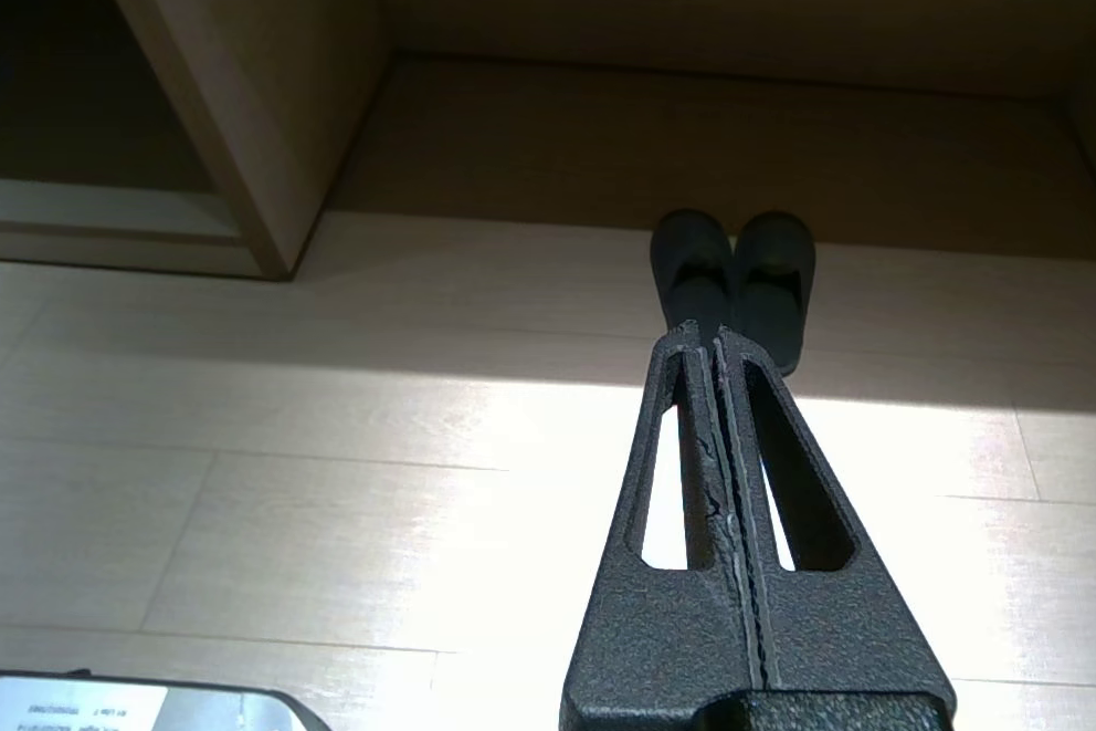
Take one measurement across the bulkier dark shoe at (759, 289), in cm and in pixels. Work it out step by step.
Actual size: about 10.2 cm
Edge pixels: (731, 286), (809, 297)
Apparent size = sqrt((809 - 731)^2 + (297 - 286)^2) = 79 px
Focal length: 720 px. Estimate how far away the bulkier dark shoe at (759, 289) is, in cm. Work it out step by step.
Distance from the camera = focal length * actual size / apparent size = 720 * 10.2 / 79 = 93.0 cm
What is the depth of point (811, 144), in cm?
113.6
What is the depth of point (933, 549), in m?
0.76
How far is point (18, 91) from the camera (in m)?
1.00
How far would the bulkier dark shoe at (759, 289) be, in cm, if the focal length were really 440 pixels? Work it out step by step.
Distance from the camera = focal length * actual size / apparent size = 440 * 10.2 / 79 = 56.8 cm
